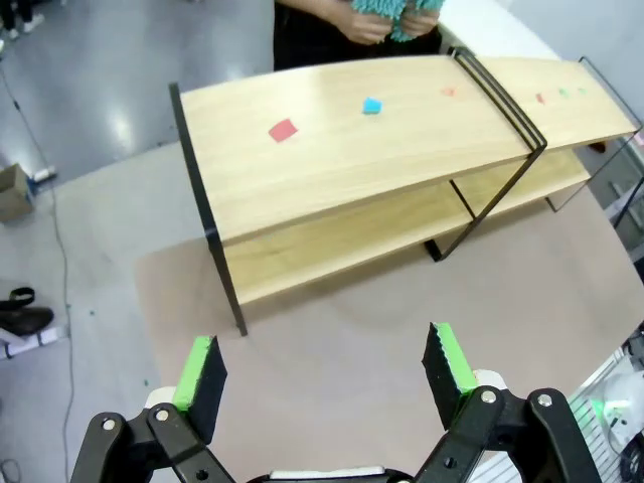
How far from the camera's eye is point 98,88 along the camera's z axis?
1449 millimetres

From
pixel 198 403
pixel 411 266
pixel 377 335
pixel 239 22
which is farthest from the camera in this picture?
pixel 239 22

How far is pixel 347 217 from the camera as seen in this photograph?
53.9cm

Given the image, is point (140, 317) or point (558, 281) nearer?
point (558, 281)

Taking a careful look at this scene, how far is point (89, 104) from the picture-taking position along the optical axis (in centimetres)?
149.3

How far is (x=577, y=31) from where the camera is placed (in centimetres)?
148.2

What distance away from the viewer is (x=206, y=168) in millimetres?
334

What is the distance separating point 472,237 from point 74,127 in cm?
192.6

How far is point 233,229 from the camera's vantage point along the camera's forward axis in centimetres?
31.0

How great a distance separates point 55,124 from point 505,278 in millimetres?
2067

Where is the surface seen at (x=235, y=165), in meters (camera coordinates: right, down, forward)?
(-0.083, -0.078, 0.339)

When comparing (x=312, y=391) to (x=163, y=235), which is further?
(x=163, y=235)

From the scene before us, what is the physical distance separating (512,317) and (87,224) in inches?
69.56

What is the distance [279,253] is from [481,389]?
16.66 inches

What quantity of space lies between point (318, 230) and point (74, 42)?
5.108 ft

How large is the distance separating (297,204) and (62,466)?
1542mm

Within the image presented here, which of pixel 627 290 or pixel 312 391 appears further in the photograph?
pixel 627 290

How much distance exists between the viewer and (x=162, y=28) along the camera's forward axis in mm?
1344

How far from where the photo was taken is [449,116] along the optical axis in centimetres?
41.0

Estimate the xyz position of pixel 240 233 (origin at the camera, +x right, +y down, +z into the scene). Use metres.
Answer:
(-0.070, -0.011, 0.309)

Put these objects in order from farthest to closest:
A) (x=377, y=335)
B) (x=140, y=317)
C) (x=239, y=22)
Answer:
(x=239, y=22) → (x=140, y=317) → (x=377, y=335)

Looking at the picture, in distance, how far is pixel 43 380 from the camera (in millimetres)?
1147

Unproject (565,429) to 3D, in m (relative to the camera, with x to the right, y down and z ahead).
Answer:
(0.064, 0.048, 0.073)
